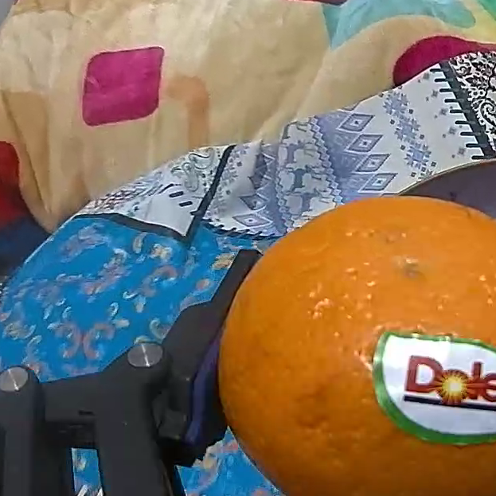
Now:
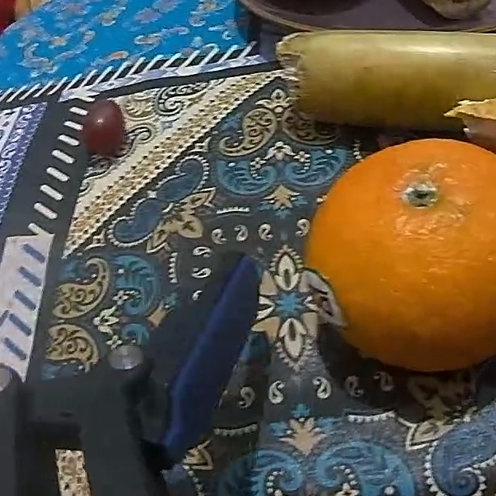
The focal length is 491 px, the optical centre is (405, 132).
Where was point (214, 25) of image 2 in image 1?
hidden
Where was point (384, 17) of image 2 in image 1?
out of view
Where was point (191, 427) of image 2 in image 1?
on the gripper
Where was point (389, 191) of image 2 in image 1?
out of view
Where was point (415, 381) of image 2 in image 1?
out of view
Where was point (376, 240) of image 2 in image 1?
out of view
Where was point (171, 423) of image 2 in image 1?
on the gripper
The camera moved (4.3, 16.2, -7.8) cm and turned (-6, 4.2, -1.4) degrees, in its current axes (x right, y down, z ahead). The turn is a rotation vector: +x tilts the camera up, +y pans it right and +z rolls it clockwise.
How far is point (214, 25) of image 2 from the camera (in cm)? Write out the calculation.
Same point in image 1: hidden, so can't triangulate
Depth: about 24.6 cm
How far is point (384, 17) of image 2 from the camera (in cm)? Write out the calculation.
Same point in image 1: out of view, so can't triangulate
Depth: about 23.8 cm
